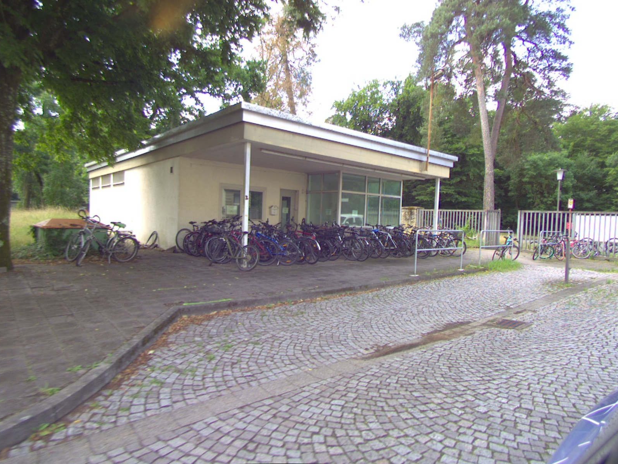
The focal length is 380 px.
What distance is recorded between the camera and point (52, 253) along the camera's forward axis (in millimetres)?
9001

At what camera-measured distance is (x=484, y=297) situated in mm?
8328

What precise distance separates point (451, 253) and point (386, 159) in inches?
193

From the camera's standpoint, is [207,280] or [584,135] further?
[584,135]

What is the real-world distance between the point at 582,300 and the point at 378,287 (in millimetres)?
4203

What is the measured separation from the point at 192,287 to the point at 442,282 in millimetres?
6051

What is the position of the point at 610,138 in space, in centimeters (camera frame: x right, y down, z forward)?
(4164, -1251, 5566)

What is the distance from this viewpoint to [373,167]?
13130 mm

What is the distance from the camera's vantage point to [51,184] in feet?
141

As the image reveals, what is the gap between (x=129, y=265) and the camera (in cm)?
860

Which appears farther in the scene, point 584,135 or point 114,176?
point 584,135

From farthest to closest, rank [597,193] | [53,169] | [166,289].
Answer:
[597,193], [53,169], [166,289]

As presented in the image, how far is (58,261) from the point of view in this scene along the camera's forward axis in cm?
858

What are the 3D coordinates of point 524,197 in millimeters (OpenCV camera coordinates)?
(29386, -4561, 54316)

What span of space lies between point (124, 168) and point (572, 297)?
16.4 metres

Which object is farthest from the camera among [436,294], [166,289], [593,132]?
[593,132]

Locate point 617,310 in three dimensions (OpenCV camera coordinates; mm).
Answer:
(5716, 1400, 7503)

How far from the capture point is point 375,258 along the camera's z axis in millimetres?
12913

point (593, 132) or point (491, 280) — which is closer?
point (491, 280)

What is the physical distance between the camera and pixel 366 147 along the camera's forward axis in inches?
470

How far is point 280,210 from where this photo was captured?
15085 mm

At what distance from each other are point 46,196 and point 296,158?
37.2 m

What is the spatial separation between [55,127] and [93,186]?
8.98 metres
